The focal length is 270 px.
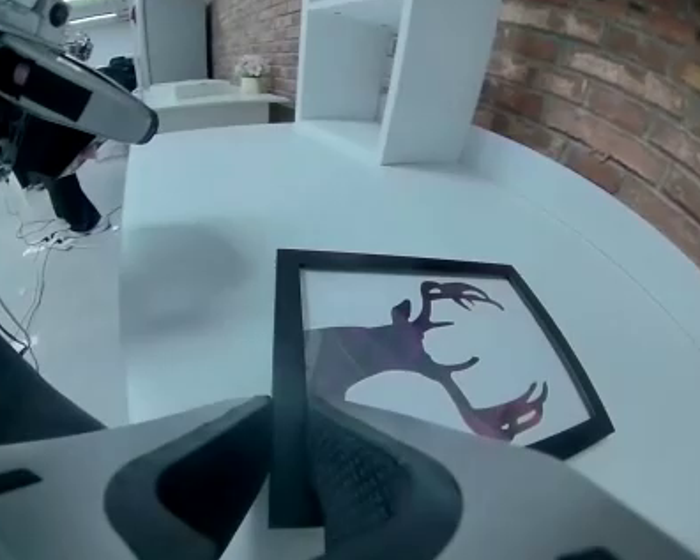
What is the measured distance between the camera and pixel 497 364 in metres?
0.160

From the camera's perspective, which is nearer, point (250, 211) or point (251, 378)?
point (251, 378)

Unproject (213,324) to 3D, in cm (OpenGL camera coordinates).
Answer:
(-8.3, -2.8, -14.8)

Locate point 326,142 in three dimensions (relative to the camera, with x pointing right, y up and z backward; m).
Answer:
(-0.038, 0.259, -0.464)

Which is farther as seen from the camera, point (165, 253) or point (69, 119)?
point (165, 253)

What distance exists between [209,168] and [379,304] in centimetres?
29.9

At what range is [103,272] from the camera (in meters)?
0.952

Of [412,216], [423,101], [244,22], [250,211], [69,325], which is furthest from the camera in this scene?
[244,22]

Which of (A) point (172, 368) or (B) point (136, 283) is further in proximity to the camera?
(B) point (136, 283)

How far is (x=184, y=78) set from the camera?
1591 millimetres

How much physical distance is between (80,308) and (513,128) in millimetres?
1601

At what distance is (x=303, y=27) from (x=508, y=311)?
1.992 ft

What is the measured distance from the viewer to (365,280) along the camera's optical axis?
174mm

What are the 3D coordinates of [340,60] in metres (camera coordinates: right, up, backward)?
(-0.001, 0.484, -0.491)

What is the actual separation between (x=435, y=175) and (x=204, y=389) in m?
0.433

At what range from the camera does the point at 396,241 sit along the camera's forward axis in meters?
0.253

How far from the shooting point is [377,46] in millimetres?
514

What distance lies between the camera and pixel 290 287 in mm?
160

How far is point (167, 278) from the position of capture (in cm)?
16.3

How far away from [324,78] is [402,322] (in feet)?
1.915

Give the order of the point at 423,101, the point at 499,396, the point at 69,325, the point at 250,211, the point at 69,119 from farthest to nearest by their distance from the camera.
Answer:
the point at 69,325 > the point at 423,101 > the point at 250,211 > the point at 499,396 > the point at 69,119

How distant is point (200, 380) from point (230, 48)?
7.064 feet

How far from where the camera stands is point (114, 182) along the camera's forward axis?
4.933 ft
